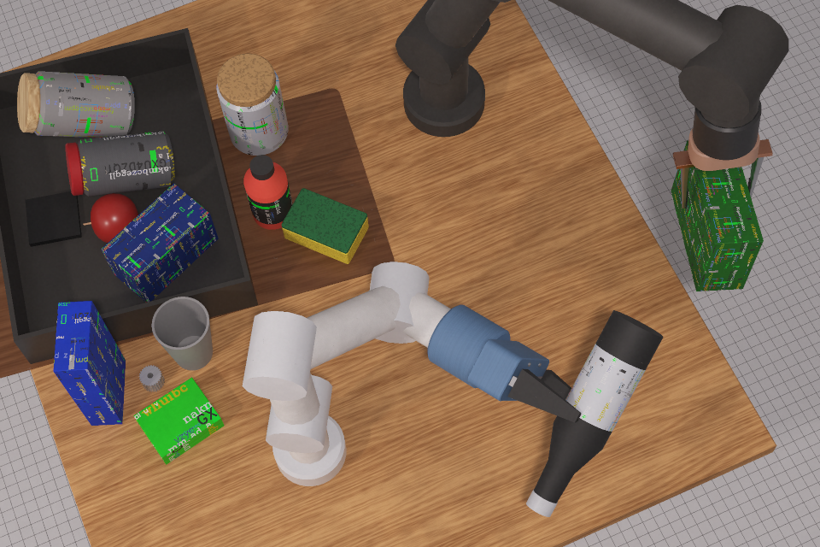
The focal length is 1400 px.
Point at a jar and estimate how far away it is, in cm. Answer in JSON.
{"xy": [75, 104], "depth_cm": 179.5}
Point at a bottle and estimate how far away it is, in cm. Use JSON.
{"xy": [267, 192], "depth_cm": 178.6}
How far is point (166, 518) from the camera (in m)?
1.701
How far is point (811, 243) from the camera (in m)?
2.629
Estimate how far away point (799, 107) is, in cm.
275.9
